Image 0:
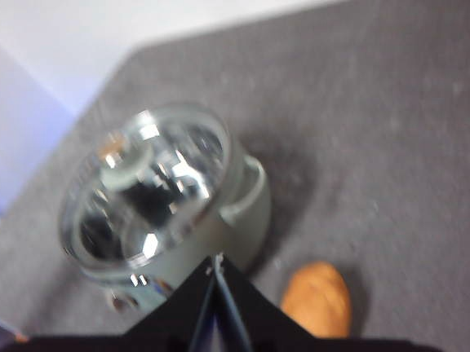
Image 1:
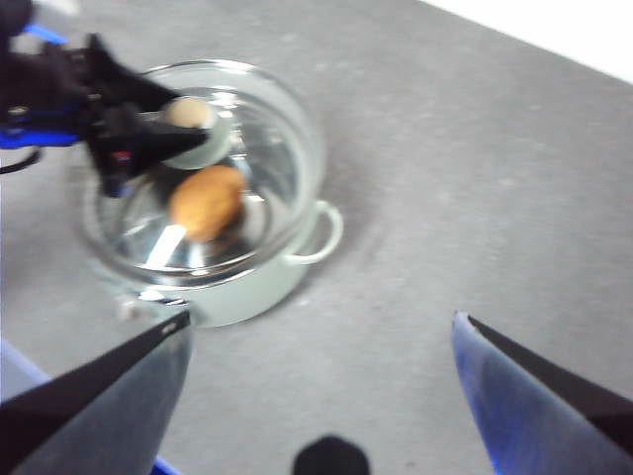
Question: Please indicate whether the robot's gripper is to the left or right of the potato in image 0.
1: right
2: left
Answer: 2

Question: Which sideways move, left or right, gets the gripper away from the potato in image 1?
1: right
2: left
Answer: 1

